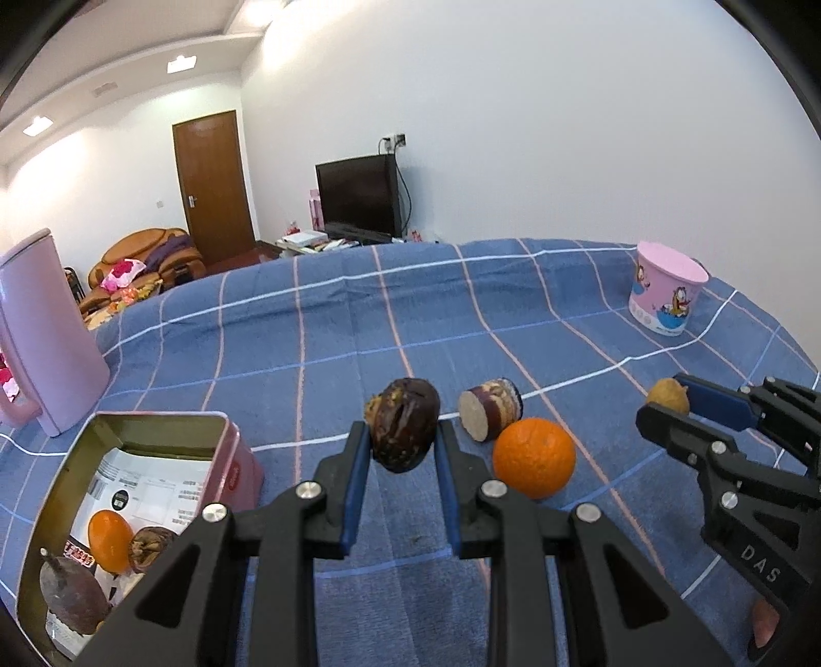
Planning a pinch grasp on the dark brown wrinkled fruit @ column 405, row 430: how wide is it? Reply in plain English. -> The dark brown wrinkled fruit @ column 405, row 430: about 2.6 centimetres.
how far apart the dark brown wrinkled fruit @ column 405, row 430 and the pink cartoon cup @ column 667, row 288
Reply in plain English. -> Around 33.4 centimetres.
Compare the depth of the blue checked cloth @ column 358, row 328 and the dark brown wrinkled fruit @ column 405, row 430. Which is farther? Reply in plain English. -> Probably the blue checked cloth.
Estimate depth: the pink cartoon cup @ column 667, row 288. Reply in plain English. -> It's 24.6 centimetres away.
